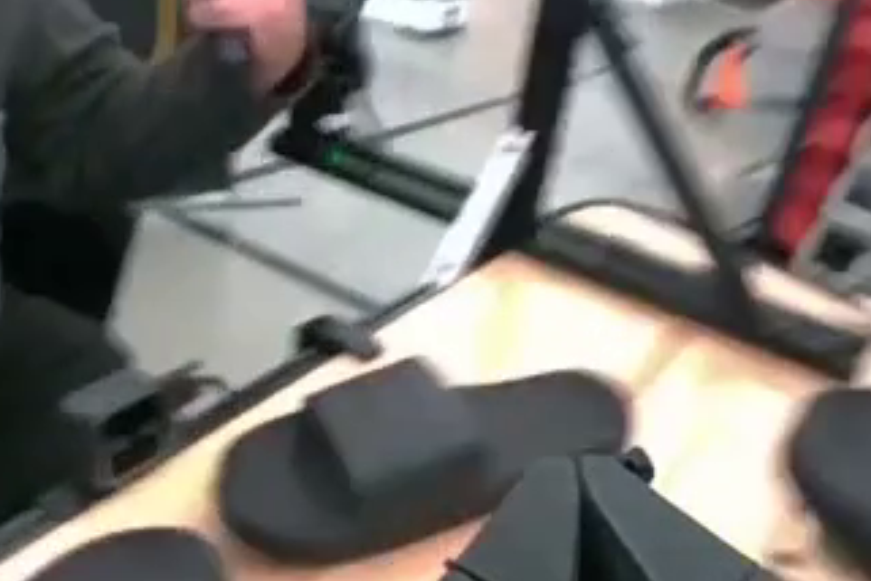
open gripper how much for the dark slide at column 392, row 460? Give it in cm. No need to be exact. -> Approx. 9 cm
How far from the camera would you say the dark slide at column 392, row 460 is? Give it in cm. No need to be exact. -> Approx. 43 cm
